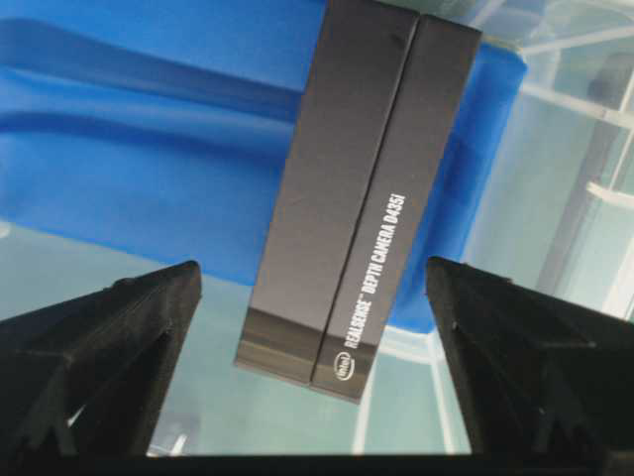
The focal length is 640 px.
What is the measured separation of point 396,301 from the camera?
1.057 ft

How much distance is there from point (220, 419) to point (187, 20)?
0.22 metres

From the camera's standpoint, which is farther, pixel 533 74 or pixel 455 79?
pixel 533 74

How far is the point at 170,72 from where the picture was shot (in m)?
0.30

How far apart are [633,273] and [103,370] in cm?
14.5

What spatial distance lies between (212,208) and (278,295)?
3.84 inches

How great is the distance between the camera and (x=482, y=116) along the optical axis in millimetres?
291

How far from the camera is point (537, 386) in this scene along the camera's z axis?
0.319 ft

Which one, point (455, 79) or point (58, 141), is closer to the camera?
point (455, 79)

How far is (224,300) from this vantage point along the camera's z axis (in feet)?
1.14

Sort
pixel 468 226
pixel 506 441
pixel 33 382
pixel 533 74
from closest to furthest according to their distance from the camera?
pixel 33 382
pixel 506 441
pixel 533 74
pixel 468 226

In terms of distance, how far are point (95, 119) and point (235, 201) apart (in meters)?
0.08

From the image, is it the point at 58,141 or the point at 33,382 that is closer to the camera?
the point at 33,382

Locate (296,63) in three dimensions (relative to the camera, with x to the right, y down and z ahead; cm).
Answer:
(-0.8, -8.4, 29.5)

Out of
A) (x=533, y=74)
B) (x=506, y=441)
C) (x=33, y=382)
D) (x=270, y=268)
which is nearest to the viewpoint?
(x=33, y=382)

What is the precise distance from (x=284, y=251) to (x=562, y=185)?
0.345 feet

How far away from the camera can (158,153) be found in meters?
0.31

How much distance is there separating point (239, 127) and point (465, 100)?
0.345 feet

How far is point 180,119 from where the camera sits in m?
0.31

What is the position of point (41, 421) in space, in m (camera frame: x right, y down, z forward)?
(-0.037, 0.024, 0.087)

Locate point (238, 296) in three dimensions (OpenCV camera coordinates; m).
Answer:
(-0.040, 0.026, 0.344)

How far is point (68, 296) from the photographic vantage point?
0.35 metres

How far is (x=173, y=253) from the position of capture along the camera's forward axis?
1.076 feet
